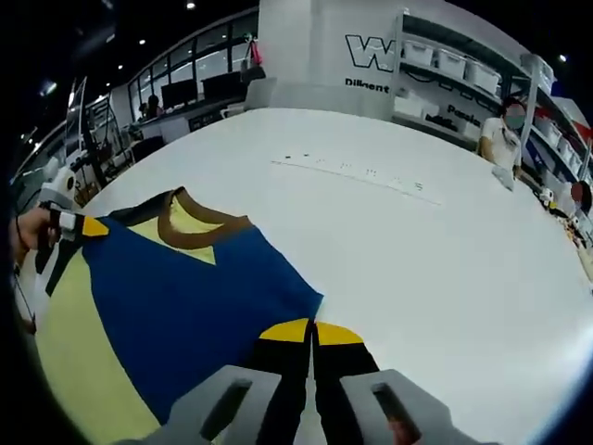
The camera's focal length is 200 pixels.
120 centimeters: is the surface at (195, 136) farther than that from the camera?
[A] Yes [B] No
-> [B] No
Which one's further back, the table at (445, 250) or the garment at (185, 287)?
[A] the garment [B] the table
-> [B] the table
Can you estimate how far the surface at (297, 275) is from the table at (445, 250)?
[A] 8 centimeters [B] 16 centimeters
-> [B] 16 centimeters
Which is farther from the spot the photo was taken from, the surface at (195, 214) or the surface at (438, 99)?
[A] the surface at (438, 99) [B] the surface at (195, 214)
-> [A] the surface at (438, 99)
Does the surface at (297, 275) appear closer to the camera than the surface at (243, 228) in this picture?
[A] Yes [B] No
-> [A] Yes
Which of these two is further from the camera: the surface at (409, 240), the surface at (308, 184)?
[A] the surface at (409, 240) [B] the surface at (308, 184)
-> [B] the surface at (308, 184)
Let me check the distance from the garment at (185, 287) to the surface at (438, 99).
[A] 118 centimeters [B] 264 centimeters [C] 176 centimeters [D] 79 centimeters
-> [B] 264 centimeters
